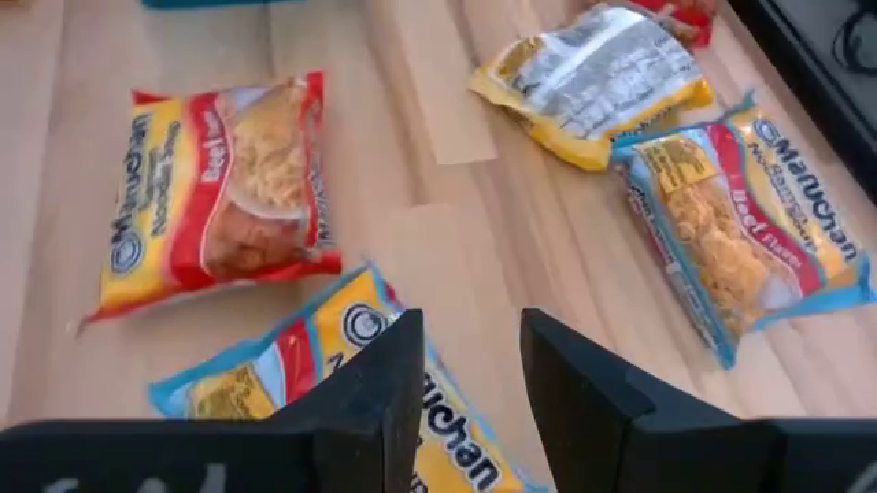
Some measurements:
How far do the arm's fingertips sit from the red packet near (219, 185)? 0.161 m
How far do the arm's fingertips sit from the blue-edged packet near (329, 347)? 0.105 m
